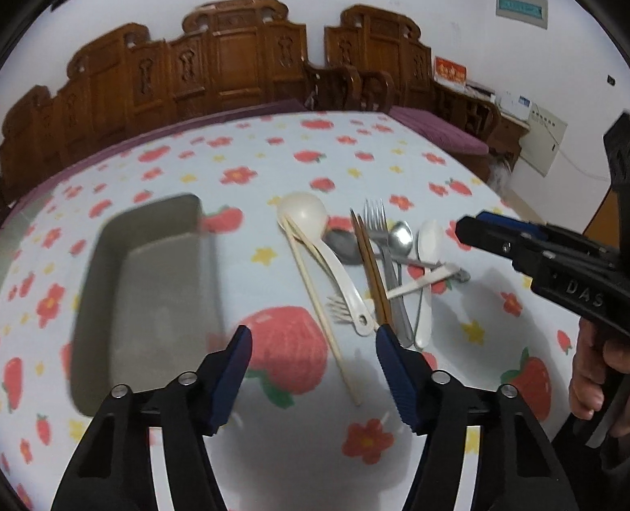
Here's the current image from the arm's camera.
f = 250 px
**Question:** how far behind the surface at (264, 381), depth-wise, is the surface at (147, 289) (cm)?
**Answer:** 4.4 centimetres.

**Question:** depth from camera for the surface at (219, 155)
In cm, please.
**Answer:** 40.8 centimetres.

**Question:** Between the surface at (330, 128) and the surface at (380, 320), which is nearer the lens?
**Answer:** The surface at (380, 320).

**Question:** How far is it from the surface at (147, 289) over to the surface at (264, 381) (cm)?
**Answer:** 15.1 centimetres.

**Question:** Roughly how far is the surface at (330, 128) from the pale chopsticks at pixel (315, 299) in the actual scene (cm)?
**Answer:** 45.0 centimetres.

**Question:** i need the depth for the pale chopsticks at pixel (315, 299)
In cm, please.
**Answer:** 21.3 centimetres.

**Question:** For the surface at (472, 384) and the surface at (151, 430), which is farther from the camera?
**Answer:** The surface at (472, 384).

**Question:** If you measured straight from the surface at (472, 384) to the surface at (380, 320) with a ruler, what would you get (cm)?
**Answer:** 10.4 centimetres.

